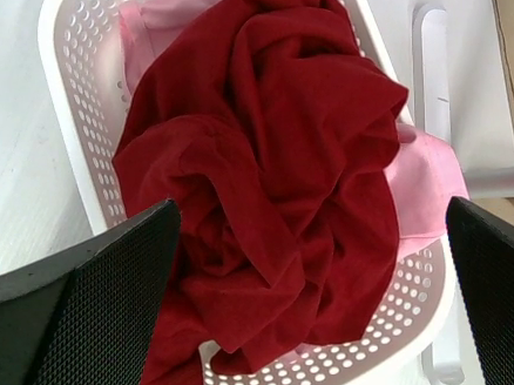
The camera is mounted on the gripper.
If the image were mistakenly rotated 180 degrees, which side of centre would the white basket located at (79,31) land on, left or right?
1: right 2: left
1
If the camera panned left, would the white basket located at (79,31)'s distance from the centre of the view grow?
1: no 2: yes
1
